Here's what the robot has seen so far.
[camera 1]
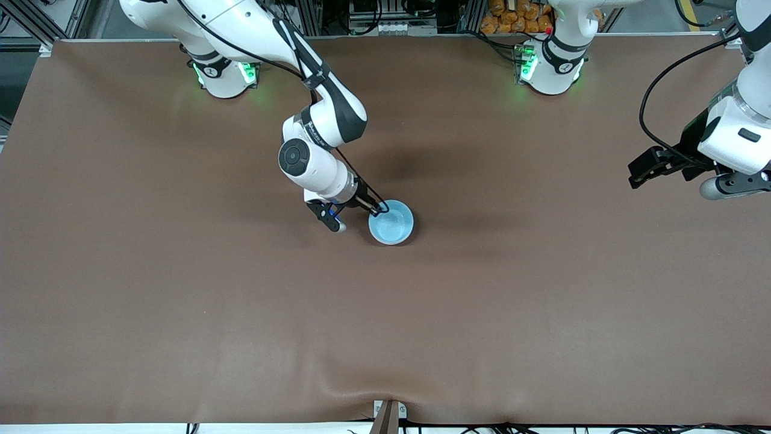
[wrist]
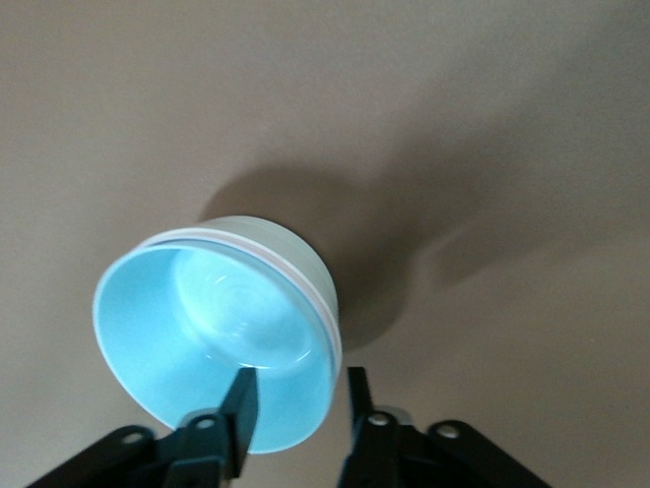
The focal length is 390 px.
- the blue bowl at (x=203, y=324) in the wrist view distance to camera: 0.208 m
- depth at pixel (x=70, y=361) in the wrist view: 0.279 m
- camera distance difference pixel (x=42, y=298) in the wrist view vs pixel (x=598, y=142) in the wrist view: 0.108 m
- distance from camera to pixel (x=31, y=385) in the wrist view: 0.300 m
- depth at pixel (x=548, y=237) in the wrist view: 0.170 m
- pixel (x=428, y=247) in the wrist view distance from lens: 0.184 m
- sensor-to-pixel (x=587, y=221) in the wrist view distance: 0.164 m
